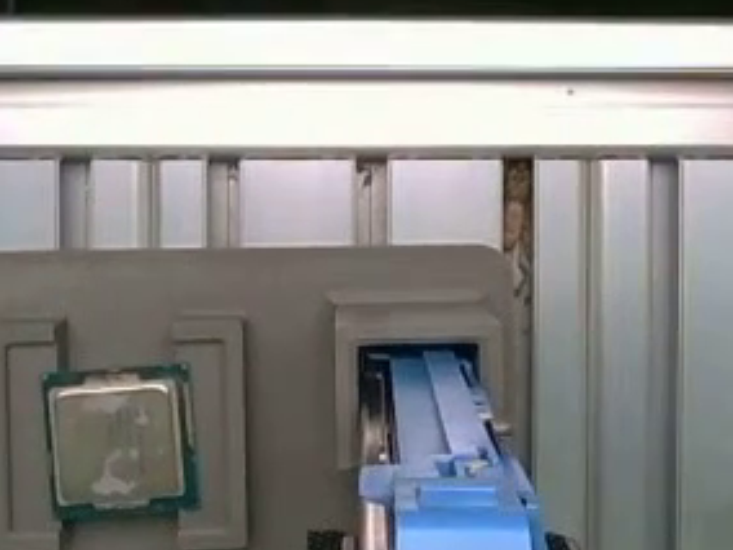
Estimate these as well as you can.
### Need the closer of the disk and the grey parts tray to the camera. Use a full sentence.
Between the disk and the grey parts tray, the one that comes first in depth is the disk.

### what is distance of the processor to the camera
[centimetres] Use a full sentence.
The z-distance from the camera to the processor is 25.6 centimeters.

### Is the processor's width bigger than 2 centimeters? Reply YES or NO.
YES.

